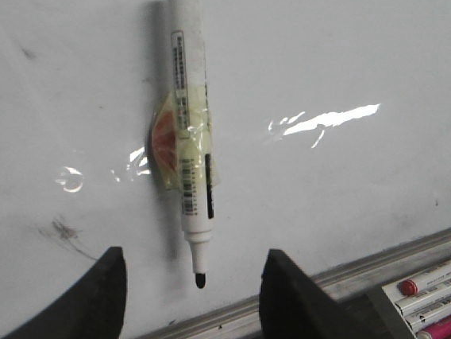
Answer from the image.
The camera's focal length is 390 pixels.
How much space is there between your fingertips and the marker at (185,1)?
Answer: ~5in
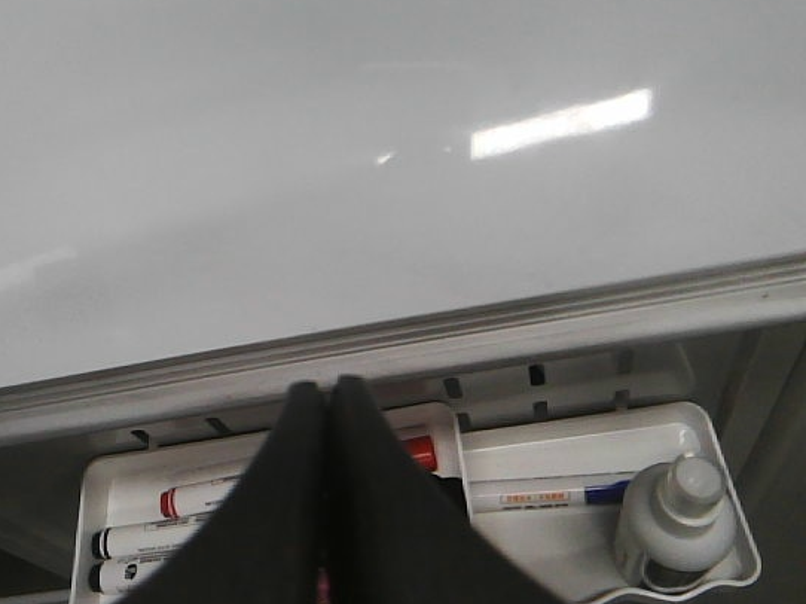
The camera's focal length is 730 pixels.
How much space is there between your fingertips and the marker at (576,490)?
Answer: ~11in
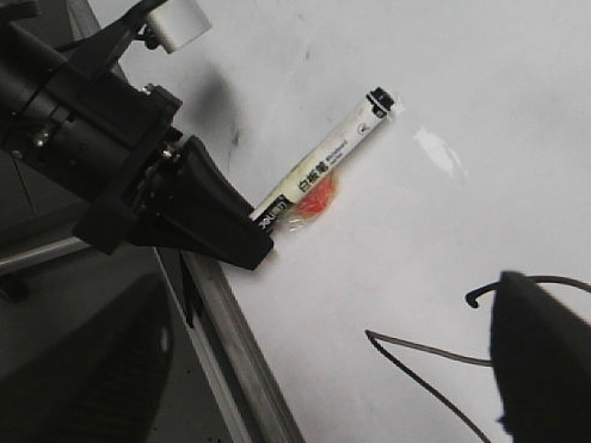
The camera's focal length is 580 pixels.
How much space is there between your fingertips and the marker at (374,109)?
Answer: ~8in
